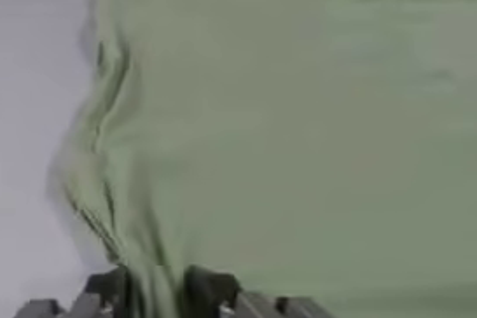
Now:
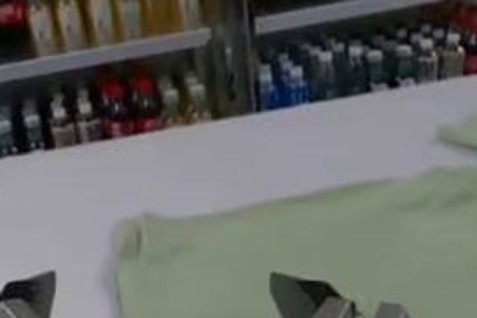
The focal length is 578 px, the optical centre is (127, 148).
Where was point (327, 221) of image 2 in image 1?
[295, 84]
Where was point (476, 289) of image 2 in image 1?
[437, 167]
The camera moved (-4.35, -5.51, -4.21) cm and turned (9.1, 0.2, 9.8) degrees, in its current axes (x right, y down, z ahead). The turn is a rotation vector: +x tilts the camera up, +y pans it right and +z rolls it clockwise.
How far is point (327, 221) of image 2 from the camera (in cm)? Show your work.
In image 1: (295, 84)
Lens distortion: small
Without the rotation = (295, 84) rotated by (-9.1, -0.2, -9.8) degrees = (286, 148)
Shift in y = 148 - 221 = -73 px
Pixels from centre = 148 - 148 = 0 px
Depth = (focal length × move down - pixels from centre × move ahead) / shift = (578 × (-5.51) - 0 × (-4.21)) / (-73) = (-3184.78 - 0) / (-73) = -3184.78 / (-73) = 43.6 cm
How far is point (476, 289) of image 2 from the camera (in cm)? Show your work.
In image 1: (437, 167)
Lens distortion: small
Without the rotation = (437, 167) rotated by (-9.1, -0.2, -9.8) degrees = (444, 206)
Shift in y = 206 - 289 = -83 px
Pixels from centre = 206 - 148 = 58 px
Depth = (focal length × move down - pixels from centre × move ahead) / shift = (578 × (-5.51) - 58 × (-4.21)) / (-83) = (-3184.78 - (-244.18)) / (-83) = -2940.6 / (-83) = 35.4 cm
